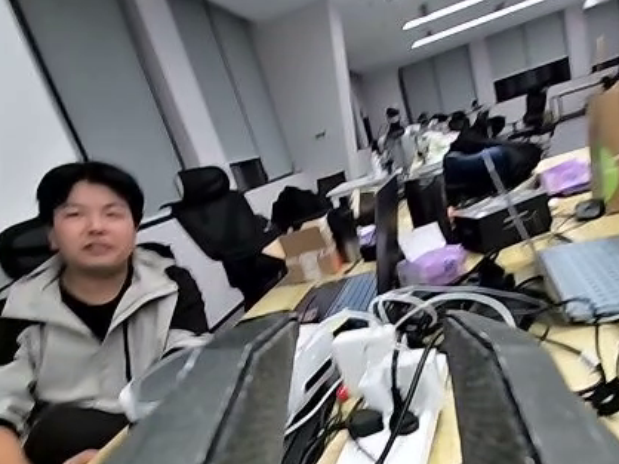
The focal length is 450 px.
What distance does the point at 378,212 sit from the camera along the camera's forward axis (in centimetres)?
87.5

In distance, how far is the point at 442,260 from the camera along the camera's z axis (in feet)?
2.965

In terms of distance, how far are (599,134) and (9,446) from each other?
133.9cm

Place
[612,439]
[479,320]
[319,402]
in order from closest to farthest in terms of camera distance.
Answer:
[612,439]
[479,320]
[319,402]

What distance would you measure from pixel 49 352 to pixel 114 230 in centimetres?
26.9

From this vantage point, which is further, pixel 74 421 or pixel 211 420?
pixel 74 421

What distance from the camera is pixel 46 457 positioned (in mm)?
876

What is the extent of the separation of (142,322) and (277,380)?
3.234ft

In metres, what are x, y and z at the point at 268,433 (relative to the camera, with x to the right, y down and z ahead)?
(-0.007, 0.035, 0.075)

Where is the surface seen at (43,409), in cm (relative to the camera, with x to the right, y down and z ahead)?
(-51.1, 34.7, 91.1)

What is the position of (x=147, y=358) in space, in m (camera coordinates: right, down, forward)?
(-0.339, 0.268, 0.978)

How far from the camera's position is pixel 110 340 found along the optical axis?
962 millimetres

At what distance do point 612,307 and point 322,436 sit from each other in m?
0.424

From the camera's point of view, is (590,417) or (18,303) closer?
(590,417)

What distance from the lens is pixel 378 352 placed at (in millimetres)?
492

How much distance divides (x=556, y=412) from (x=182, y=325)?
1.053m

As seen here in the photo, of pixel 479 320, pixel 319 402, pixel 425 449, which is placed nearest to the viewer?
pixel 479 320

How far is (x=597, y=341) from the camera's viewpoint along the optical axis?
0.507m

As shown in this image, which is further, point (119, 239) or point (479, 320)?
point (119, 239)

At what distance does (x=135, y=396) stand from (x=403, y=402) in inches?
15.78

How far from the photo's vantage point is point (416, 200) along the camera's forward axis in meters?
1.009

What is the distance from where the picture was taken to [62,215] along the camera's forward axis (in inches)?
36.96

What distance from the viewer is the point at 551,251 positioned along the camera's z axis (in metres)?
0.841
